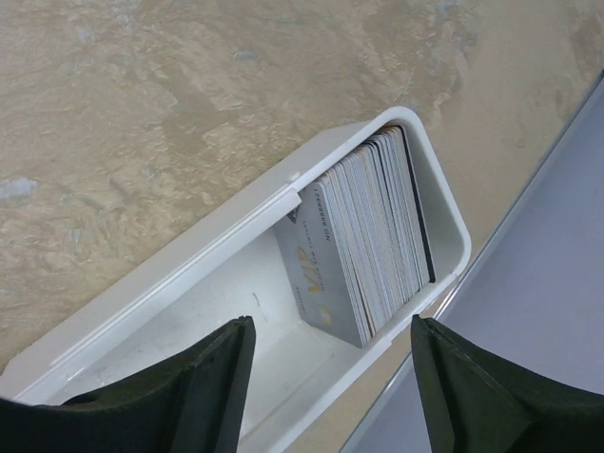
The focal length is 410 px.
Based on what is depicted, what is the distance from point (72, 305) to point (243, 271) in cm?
8.0

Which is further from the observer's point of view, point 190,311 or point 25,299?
point 190,311

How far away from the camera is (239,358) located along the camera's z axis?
0.13 m

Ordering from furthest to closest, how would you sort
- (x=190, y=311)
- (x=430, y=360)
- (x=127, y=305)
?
1. (x=190, y=311)
2. (x=127, y=305)
3. (x=430, y=360)

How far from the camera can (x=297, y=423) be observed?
0.19 m

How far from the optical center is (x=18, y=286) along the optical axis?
0.616 ft

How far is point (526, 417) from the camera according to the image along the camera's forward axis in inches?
2.25

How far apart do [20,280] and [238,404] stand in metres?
0.12

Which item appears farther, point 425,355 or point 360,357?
point 360,357

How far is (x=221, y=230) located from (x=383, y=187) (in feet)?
0.25

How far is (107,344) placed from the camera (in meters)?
0.15

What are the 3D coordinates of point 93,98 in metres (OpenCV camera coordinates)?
(-0.090, -0.055, 0.187)

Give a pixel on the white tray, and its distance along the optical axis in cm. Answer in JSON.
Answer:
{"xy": [204, 247], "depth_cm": 16.7}

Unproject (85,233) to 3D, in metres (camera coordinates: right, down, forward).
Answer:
(-0.097, 0.003, 0.195)

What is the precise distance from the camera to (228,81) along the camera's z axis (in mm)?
209

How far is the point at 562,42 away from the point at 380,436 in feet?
1.12

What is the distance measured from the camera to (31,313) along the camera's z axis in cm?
19.2

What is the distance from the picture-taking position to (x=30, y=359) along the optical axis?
17.2 centimetres
